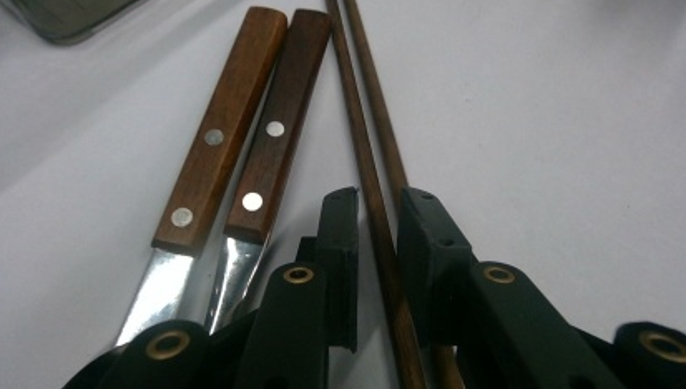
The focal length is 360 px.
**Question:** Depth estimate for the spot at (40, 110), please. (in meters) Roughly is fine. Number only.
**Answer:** 0.13

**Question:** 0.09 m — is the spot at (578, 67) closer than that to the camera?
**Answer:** No.

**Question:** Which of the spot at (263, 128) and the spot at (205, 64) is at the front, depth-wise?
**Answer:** spot at (263, 128)

